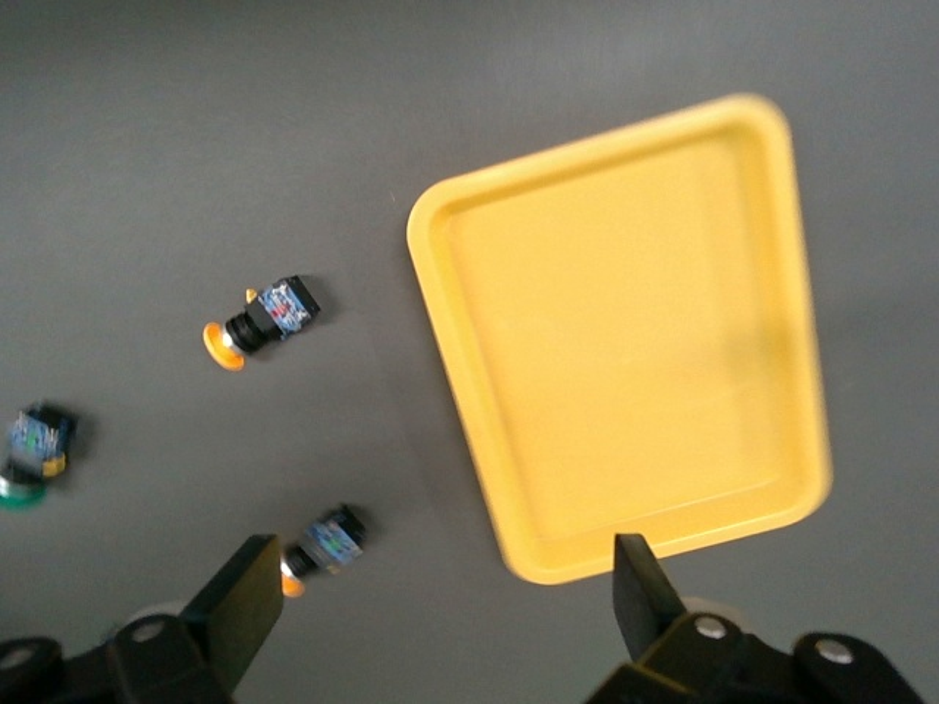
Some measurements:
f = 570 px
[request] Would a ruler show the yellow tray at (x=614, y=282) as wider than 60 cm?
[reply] No.
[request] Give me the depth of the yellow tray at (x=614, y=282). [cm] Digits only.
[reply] 42.4
